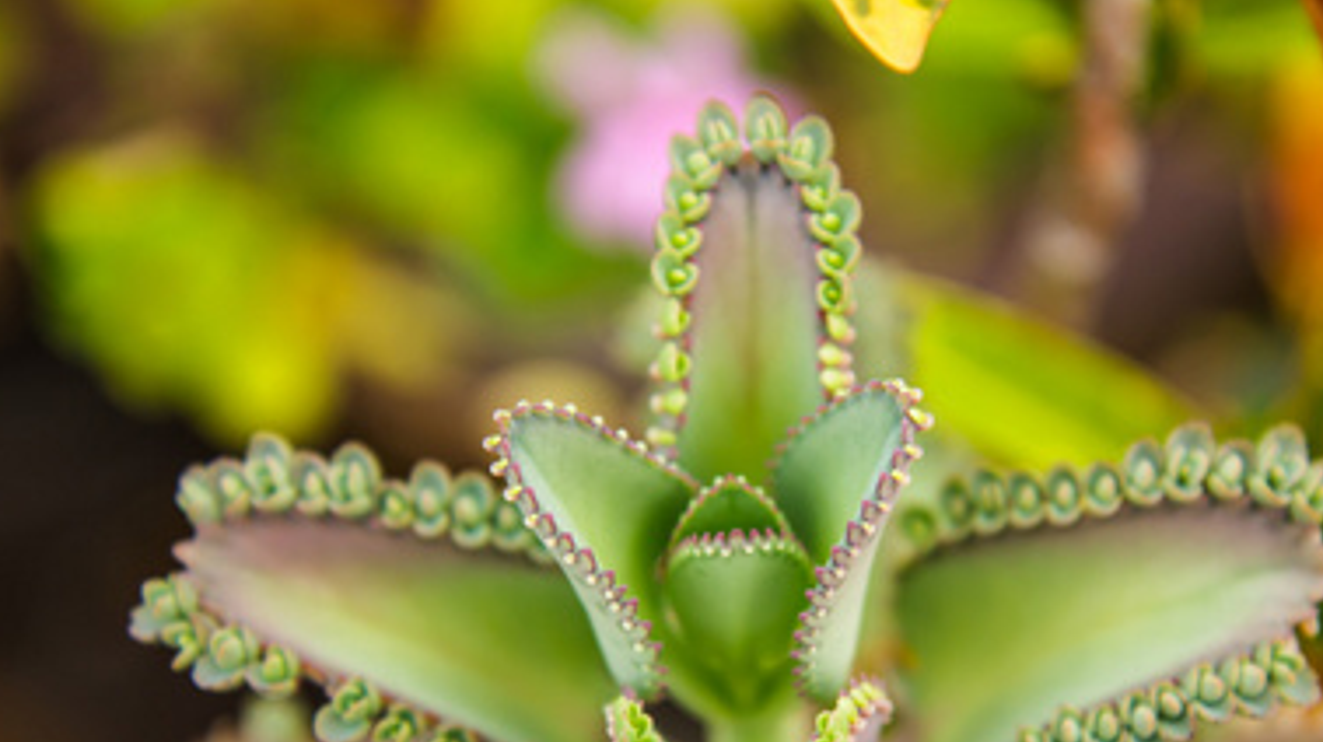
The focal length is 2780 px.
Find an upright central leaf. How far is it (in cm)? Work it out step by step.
Location: (750, 327)
Opposite edges: (740, 474), (764, 169)
Size in pixels = √((764 - 740)² + (474 - 169)²) = 306 px
Physical size ≈ 3.5 cm
Distance = focal length · physical size / size in pixels = 2780 · 3.5 / 306 = 31.8 cm
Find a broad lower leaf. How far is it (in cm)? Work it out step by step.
Location: (379, 600)
Opposite edges: (197, 537), (610, 684)
Size in pixels = √((610 - 197)² + (684 - 537)²) = 438 px
Physical size ≈ 5.1 cm
Distance = focal length · physical size / size in pixels = 2780 · 5.1 / 438 = 32.4 cm
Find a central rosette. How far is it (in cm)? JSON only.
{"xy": [733, 547], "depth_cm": 30.2}
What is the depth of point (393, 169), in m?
0.586
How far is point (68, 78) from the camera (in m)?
0.633
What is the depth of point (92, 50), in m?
0.633
